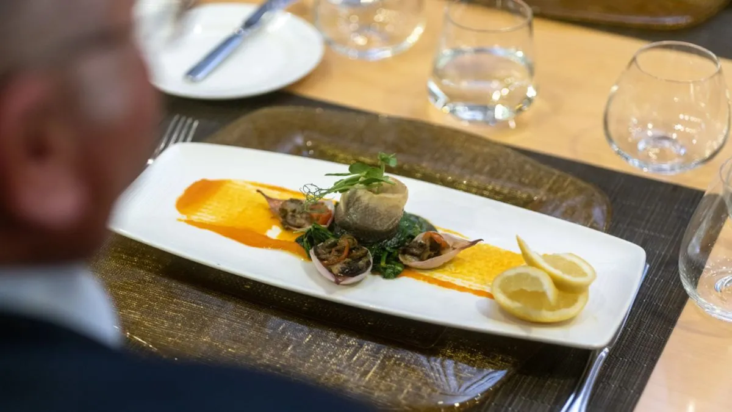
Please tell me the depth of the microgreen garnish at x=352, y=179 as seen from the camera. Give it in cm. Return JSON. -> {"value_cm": 75.0}
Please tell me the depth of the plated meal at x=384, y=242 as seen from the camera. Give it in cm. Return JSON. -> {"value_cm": 75.0}
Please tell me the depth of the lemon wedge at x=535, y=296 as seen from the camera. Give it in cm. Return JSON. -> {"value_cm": 68.6}
